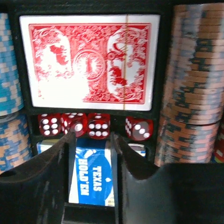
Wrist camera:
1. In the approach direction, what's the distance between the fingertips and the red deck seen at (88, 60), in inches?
1.3
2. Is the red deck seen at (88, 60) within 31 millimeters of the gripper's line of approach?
Nope
